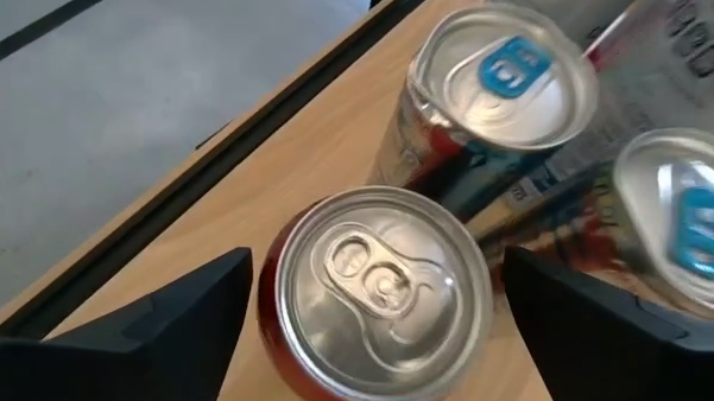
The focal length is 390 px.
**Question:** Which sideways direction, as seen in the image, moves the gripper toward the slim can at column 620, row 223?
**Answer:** right

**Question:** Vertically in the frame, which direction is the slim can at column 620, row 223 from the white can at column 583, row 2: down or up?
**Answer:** down

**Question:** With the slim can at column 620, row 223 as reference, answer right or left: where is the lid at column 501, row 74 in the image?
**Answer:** left

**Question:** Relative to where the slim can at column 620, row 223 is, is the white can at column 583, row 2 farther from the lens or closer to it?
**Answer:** farther

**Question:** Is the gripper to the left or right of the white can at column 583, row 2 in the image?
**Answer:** left

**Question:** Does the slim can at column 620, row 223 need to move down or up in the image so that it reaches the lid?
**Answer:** up

